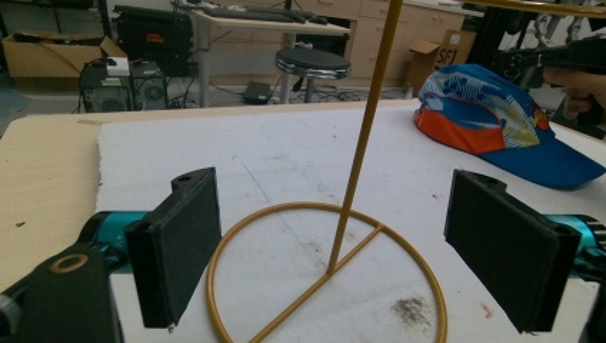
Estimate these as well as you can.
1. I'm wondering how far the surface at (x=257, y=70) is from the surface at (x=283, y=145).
239.5 centimeters
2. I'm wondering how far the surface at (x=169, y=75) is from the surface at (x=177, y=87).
31.2 centimeters
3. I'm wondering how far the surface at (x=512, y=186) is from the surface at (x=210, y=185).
39.9 centimeters
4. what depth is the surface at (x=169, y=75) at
257.3 centimeters
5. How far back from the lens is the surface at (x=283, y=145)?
37.6 centimeters
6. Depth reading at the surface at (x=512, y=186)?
37.2 centimeters
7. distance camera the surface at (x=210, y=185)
9.0 centimeters
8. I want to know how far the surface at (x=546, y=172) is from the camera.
39.5 centimeters
